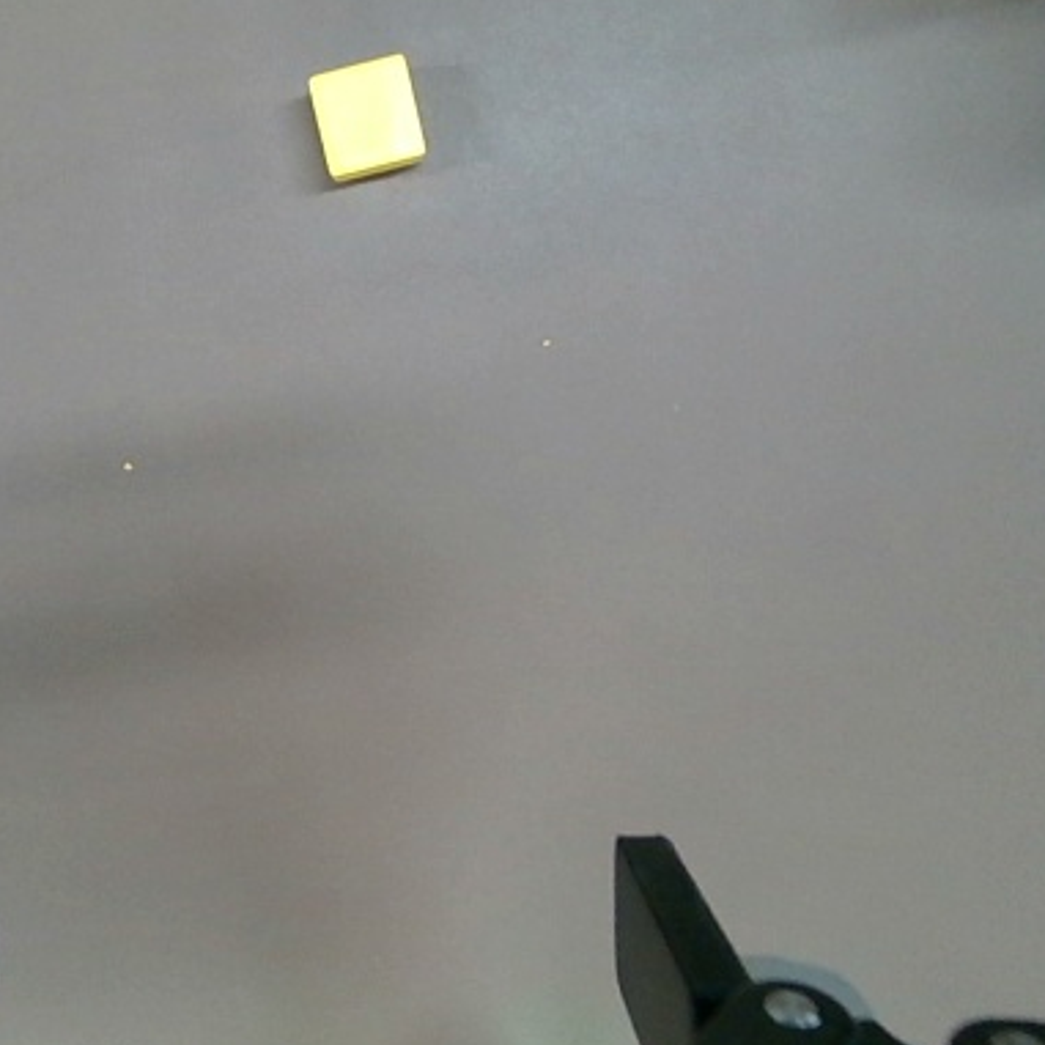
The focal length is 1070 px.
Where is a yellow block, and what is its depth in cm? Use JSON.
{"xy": [363, 105], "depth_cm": 52.3}
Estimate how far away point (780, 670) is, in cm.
62.5
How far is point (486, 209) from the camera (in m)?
0.575
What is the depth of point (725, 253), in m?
0.578
